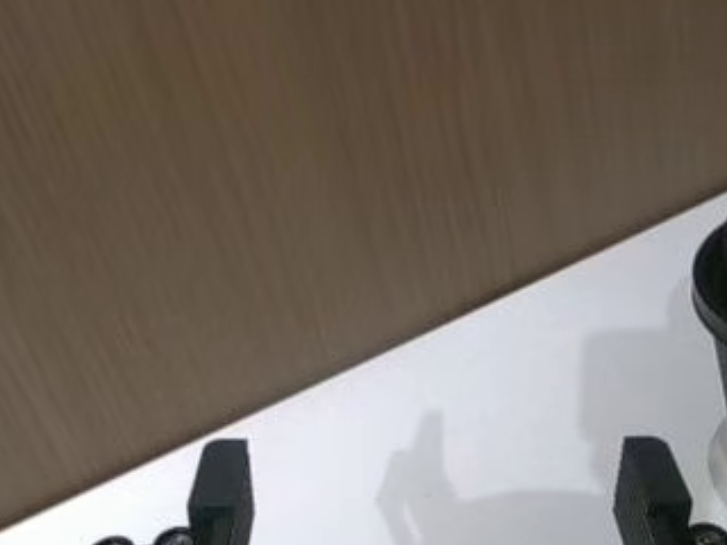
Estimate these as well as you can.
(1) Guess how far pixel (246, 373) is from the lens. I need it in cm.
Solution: About 41.1 centimetres.
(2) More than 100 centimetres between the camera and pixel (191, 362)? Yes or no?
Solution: no
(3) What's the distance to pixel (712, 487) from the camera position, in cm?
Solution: 31.6 centimetres.
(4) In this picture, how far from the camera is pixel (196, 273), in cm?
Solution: Roughly 38.3 centimetres from the viewpoint.
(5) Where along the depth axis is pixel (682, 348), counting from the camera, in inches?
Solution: It's roughly 15.2 inches from the lens.
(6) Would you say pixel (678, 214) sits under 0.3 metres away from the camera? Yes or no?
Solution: no
